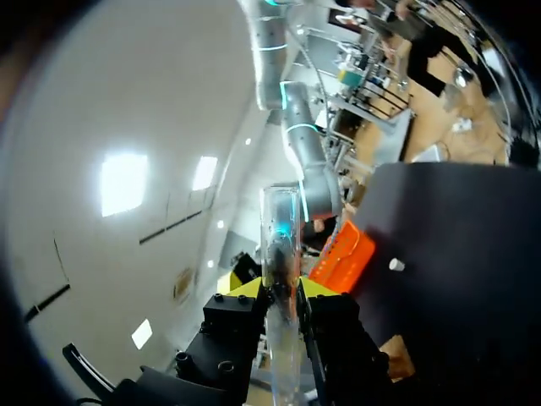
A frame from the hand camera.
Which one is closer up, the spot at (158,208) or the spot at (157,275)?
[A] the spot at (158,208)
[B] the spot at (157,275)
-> A
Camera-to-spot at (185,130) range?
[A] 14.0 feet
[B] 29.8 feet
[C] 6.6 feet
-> C
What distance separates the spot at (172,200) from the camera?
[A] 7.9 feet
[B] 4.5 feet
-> A
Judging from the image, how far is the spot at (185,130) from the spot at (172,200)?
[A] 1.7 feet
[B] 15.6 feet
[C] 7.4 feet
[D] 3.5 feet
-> D
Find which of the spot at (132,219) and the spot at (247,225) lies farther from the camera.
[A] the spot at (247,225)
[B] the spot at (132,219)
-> A
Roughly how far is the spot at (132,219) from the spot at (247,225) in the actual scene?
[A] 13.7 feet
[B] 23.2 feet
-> A
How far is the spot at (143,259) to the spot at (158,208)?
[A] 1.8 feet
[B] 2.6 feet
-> B
